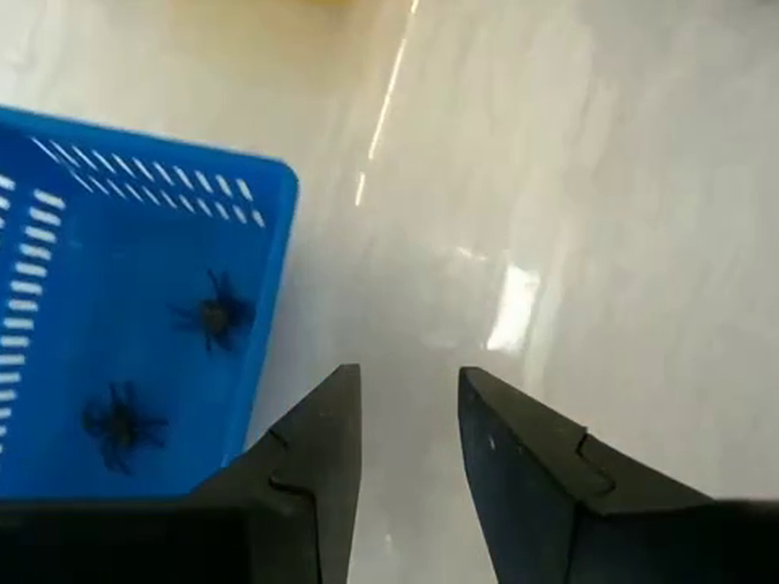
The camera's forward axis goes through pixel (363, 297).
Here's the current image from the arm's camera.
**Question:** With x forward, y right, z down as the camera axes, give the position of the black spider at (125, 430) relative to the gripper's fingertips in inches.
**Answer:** (4.0, -4.2, 1.4)

